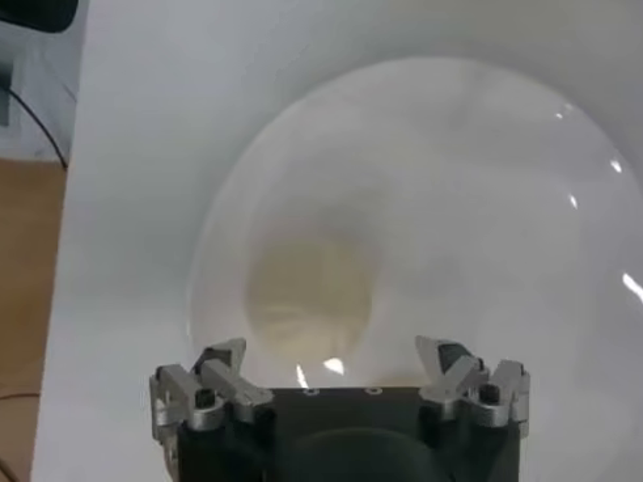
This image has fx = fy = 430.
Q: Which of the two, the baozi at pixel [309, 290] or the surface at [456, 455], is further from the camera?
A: the baozi at pixel [309, 290]
